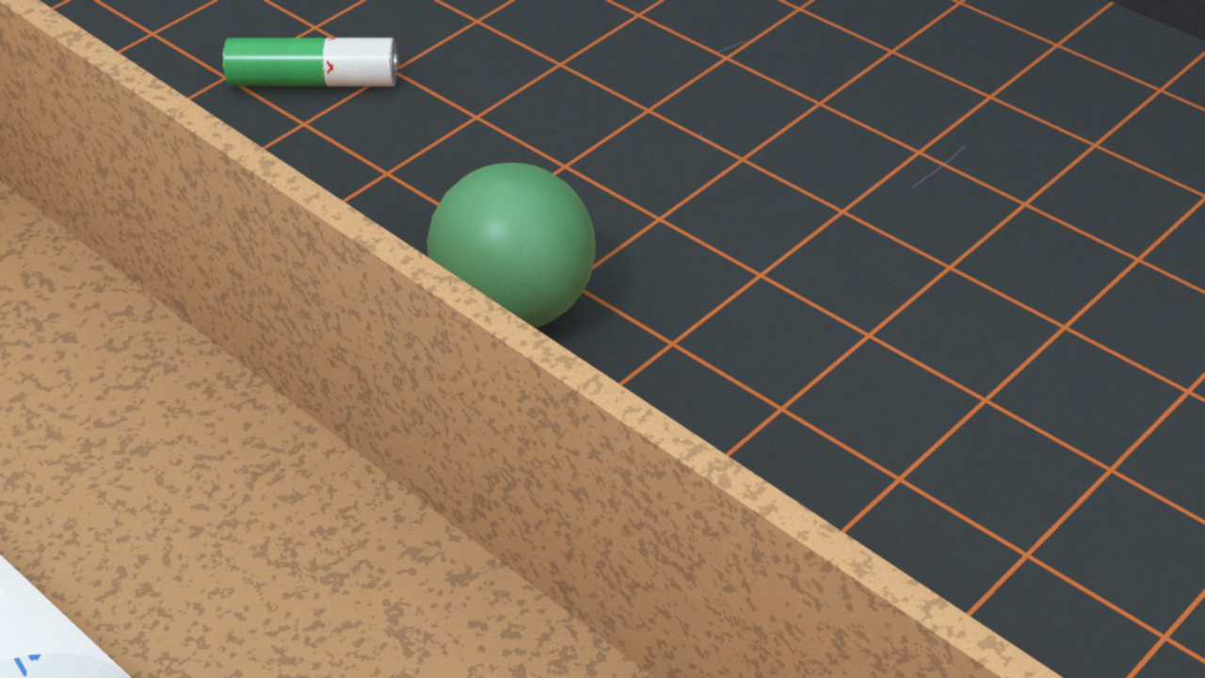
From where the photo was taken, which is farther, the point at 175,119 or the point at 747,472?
the point at 175,119

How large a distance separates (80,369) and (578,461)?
162 mm

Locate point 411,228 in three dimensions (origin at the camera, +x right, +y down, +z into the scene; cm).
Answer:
(-5.2, -3.0, 53.8)

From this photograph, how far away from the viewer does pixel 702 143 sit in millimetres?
564

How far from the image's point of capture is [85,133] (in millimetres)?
492

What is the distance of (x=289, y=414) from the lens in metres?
0.481

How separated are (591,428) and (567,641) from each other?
6.5 cm

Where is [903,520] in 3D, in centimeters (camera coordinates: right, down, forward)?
(7.0, 4.2, 45.6)

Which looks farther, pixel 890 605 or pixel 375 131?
pixel 375 131

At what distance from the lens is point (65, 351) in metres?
0.500

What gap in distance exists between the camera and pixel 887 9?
61.4 cm

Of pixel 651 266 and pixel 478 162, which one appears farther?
pixel 478 162

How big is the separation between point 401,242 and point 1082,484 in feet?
0.566

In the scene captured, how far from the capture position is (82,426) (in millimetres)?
480

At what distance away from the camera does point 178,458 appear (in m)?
0.471

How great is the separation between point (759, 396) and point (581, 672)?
0.098 metres

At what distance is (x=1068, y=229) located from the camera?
533 millimetres
